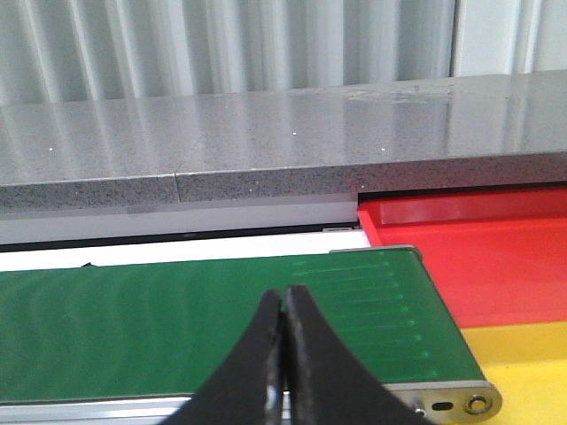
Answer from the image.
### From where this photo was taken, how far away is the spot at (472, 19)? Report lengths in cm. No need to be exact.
The spot at (472, 19) lies at roughly 104 cm from the camera.

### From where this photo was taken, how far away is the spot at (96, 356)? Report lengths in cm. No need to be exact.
The spot at (96, 356) lies at roughly 28 cm from the camera.

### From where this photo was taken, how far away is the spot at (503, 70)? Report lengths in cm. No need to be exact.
The spot at (503, 70) lies at roughly 108 cm from the camera.

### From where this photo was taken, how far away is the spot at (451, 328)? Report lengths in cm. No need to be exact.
The spot at (451, 328) lies at roughly 29 cm from the camera.

